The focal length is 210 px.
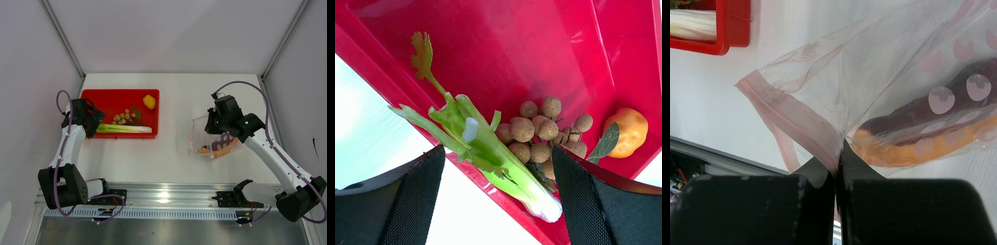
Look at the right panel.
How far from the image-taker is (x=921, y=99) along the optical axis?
31.6 cm

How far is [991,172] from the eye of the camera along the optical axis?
31.0cm

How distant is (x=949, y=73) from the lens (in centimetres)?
30.4

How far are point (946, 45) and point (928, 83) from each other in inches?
2.33

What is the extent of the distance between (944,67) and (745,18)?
0.323 m

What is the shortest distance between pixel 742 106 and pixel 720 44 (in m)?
0.144

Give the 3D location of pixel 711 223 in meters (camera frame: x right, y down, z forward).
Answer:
(-0.022, 0.018, 0.036)

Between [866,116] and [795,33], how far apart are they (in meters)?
0.181

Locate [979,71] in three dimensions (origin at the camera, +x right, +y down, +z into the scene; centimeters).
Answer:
(21.3, -7.5, 28.9)

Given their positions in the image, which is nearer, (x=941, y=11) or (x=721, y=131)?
(x=941, y=11)

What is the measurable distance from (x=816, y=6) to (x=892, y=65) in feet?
0.494

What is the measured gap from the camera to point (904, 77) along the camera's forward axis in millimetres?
317

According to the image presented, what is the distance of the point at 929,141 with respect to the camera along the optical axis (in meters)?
0.315

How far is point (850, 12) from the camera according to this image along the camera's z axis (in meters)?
0.302

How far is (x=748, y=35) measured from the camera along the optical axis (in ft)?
1.116

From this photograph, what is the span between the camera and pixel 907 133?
322mm

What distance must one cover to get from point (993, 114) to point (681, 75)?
1.871 ft

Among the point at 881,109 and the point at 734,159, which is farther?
the point at 734,159

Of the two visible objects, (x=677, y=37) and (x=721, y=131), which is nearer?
(x=677, y=37)

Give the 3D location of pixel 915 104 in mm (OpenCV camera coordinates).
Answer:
(129, -29, 318)

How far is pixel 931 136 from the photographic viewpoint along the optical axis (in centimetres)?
31.3
